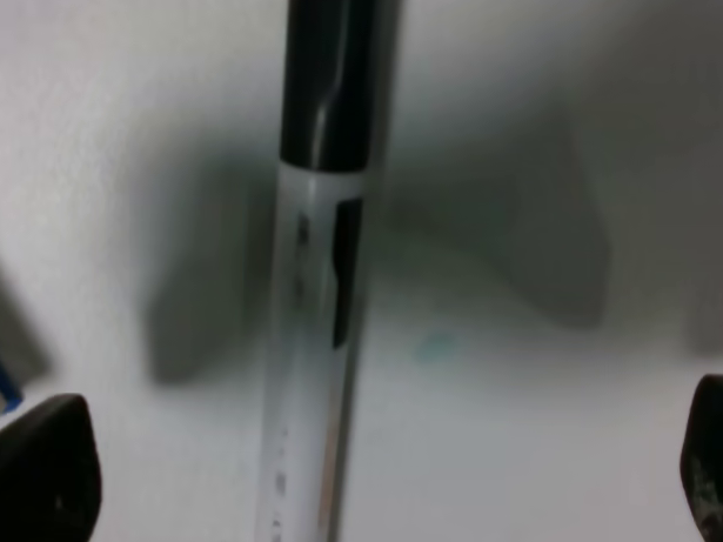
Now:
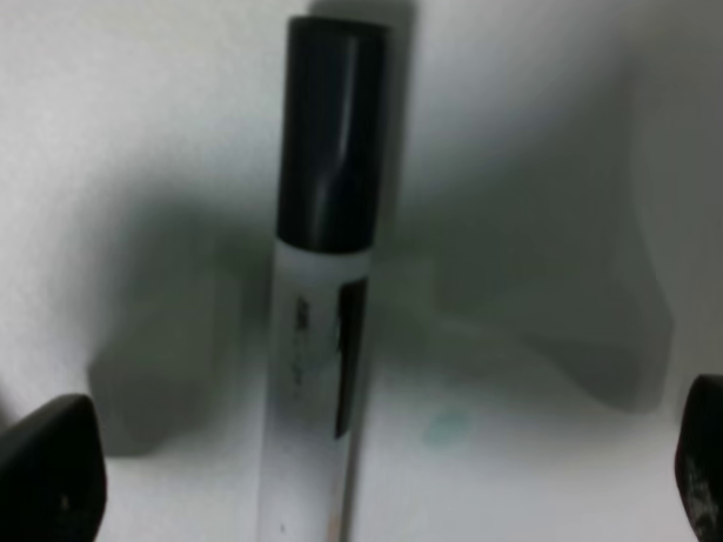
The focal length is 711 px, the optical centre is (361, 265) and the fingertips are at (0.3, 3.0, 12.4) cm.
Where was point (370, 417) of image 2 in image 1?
[366, 338]
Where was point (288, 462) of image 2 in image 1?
[292, 372]
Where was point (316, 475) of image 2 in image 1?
[316, 383]
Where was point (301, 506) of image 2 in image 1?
[303, 413]
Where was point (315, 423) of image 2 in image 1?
[315, 334]
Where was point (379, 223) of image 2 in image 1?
[372, 148]
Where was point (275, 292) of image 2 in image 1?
[279, 210]
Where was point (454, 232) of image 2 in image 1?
[441, 162]
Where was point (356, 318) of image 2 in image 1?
[353, 236]
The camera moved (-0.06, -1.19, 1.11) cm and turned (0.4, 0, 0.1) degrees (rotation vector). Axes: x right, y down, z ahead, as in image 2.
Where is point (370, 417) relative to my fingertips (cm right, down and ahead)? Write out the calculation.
Same point in image 1: (366, 338)
Lens distortion: small
Without the rotation = (366, 338) rotated by (-0.4, 0, -0.1) degrees = (366, 343)
Shift in y = 343 - 417 = -74 px
Pixels from centre = 343 - 265 = 78 px
Depth = (focal length * move down - pixels from centre * move ahead) / shift = (711 * (-1.19) - 78 * 1.11) / (-74) = (-846.09 - 86.58) / (-74) = -932.67 / (-74) = 12.6 cm
Right of the camera = (x - centre x) * depth / focal length = (370 - 361) * 12.6 / 711 = 0.2 cm
Down from the camera = (y - centre y) * depth / focal length = (417 - 265) * 12.6 / 711 = 2.7 cm
From the fingertips = (right, down, depth) - fingertips = (0.2, 2.7, 12.6) - (0.3, 3.0, 12.4) = (-0.1, -0.3, 0.2) cm
If I closed now, would that point be between the fingertips? yes
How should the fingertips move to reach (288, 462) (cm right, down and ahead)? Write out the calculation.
Same point in image 1: (292, 372)
Lens distortion: small
Without the rotation = (292, 372) rotated by (-0.4, 0, -0.1) degrees = (292, 377)
Shift in y = 377 - 462 = -85 px
Pixels from centre = 377 - 265 = 112 px
Depth = (focal length * move down - pixels from centre * move ahead) / shift = (711 * (-1.19) - 112 * 1.11) / (-85) = (-846.09 - 124.32) / (-85) = -970.41 / (-85) = 11.4 cm
Right of the camera = (x - centre x) * depth / focal length = (288 - 361) * 11.4 / 711 = -1.2 cm
Down from the camera = (y - centre y) * depth / focal length = (462 - 265) * 11.4 / 711 = 3.2 cm
From the fingertips = (right, down, depth) - fingertips = (-1.2, 3.2, 11.4) - (0.3, 3.0, 12.4) = (-1.5, 0.2, -1.0) cm
If I closed now, would that point be between the fingertips? yes
